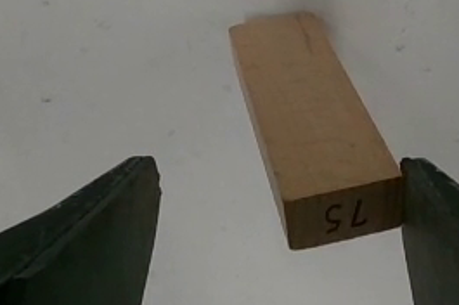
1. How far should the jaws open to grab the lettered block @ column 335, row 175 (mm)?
25
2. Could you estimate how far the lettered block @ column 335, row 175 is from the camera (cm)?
13.6
